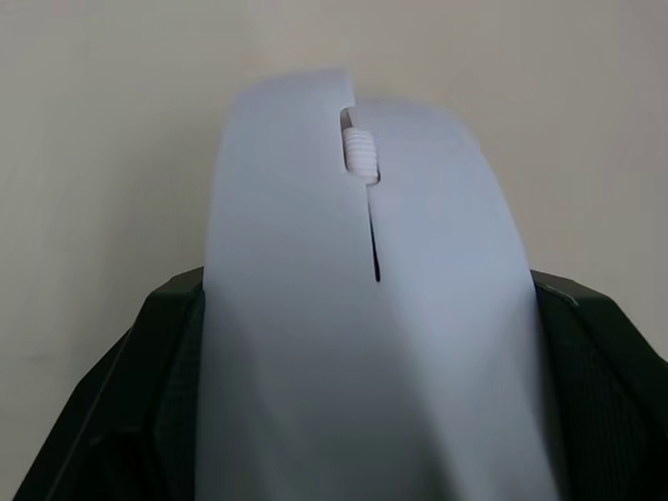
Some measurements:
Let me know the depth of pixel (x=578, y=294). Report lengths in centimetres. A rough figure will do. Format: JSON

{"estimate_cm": 8}

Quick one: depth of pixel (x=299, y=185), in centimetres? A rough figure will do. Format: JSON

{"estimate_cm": 8}

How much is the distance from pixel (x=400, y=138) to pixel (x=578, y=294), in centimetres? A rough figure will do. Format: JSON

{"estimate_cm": 4}

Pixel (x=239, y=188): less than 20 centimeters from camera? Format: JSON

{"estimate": true}

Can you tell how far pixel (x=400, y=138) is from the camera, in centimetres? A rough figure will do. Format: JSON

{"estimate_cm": 9}

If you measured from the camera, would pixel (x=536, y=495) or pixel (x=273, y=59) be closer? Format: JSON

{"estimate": "pixel (x=536, y=495)"}

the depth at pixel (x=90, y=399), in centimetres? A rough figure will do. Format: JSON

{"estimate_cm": 6}

